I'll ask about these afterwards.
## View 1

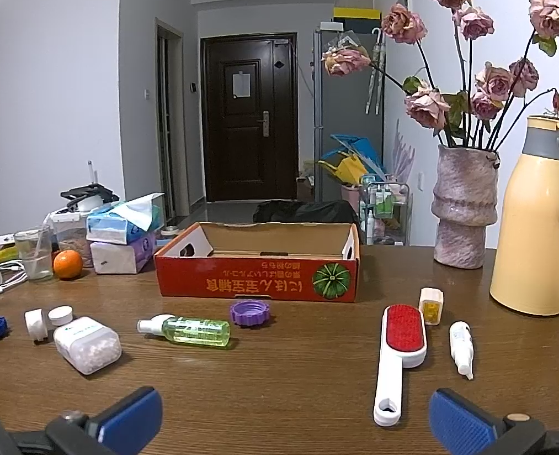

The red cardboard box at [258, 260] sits 0.642 meters from the camera.
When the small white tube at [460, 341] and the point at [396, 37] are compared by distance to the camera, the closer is the small white tube at [460, 341].
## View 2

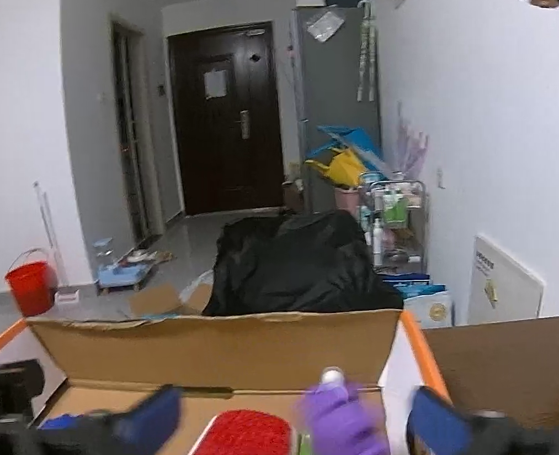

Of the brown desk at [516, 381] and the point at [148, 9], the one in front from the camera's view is the brown desk at [516, 381].
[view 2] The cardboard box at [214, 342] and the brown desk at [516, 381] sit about 0.256 meters from each other.
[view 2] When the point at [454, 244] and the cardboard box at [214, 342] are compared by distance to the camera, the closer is the cardboard box at [214, 342].
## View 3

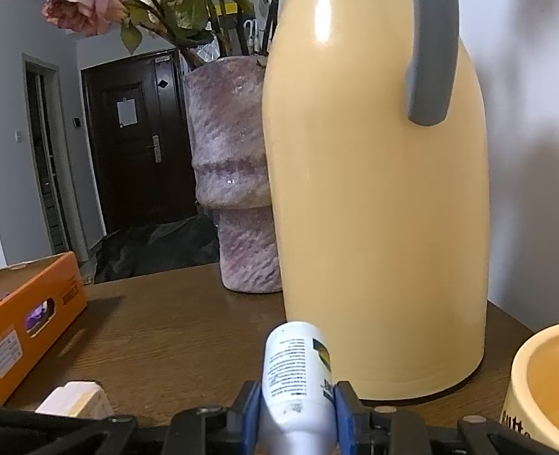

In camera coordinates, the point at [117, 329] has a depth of 0.392 meters.
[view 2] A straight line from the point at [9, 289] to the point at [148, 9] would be 3.175 meters long.
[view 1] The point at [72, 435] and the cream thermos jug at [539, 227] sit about 0.650 meters from each other.
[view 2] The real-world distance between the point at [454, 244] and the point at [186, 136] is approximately 3.734 meters.
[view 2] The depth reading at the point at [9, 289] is 2.590 meters.
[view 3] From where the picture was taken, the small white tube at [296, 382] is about 0.129 meters away.
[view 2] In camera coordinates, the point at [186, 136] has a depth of 4.584 meters.
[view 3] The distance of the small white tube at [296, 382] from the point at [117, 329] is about 0.319 meters.
